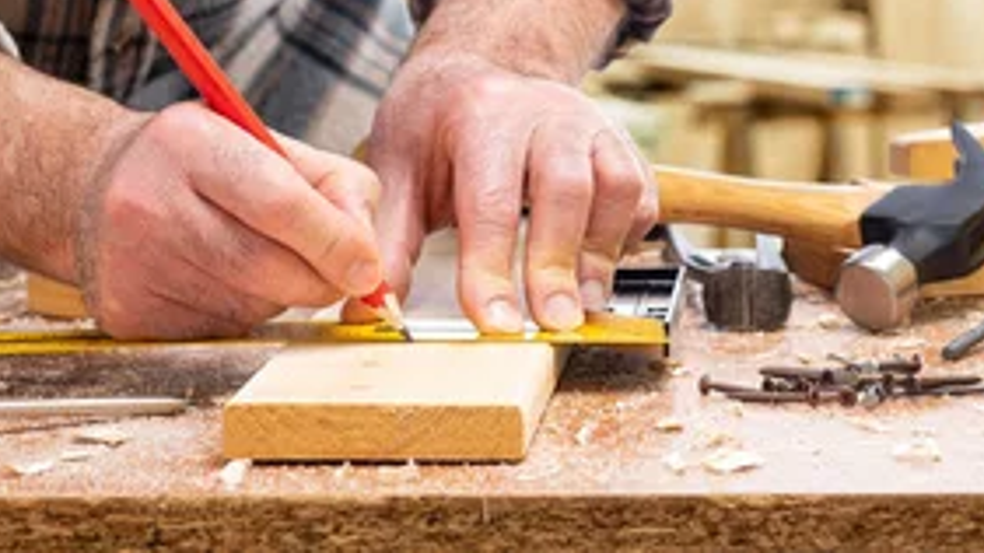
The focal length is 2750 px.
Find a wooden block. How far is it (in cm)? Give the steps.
Location: (393, 404)
Endpoints: (222, 418), (555, 386)
Apparent size = sqrt((555 - 222)**2 + (418 - 386)**2) = 335 px
True size ~ 10.5 cm
Distance = focal length * true size / apparent size = 2750 * 10.5 / 335 = 86.2 cm
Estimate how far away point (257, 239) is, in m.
0.95
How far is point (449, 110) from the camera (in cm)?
106.8
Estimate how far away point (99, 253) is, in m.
0.97
